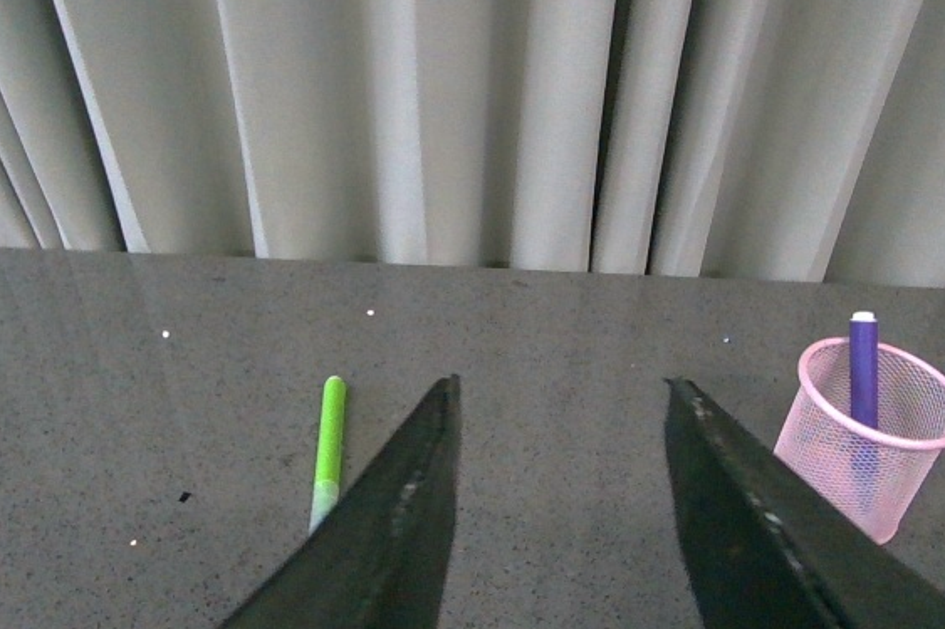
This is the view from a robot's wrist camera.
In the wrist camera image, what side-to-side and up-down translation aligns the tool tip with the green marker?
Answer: Approximately 119 mm to the left and 253 mm down.
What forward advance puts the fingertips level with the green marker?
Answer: Still 253 mm.
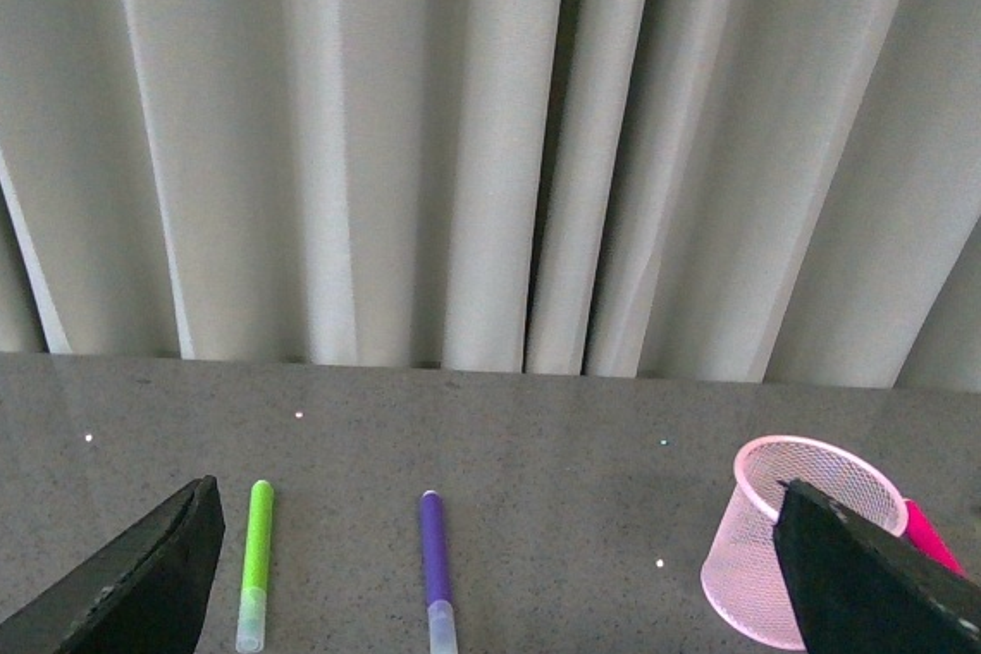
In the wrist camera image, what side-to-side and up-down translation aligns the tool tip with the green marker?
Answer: Approximately 120 mm to the left and 259 mm down.
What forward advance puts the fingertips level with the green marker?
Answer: Still 239 mm.
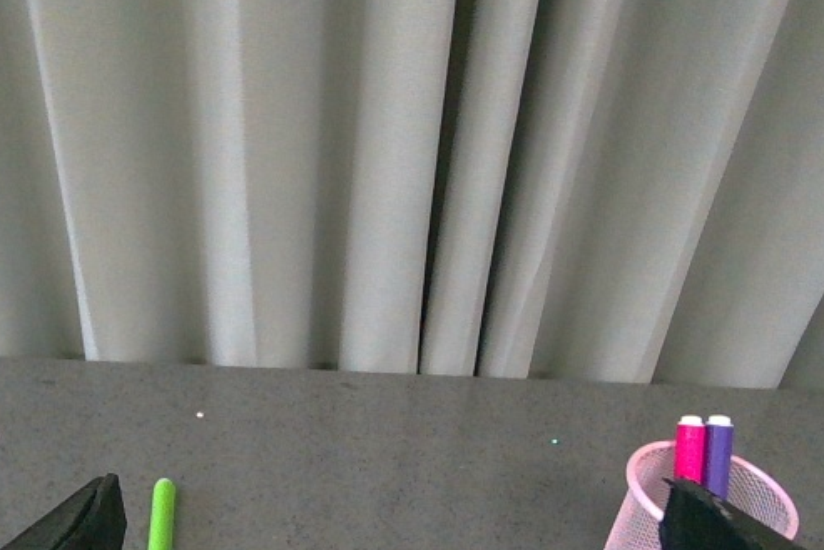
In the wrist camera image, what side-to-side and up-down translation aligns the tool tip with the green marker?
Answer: Approximately 120 mm to the left and 257 mm down.
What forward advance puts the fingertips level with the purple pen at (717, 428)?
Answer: Still 235 mm.
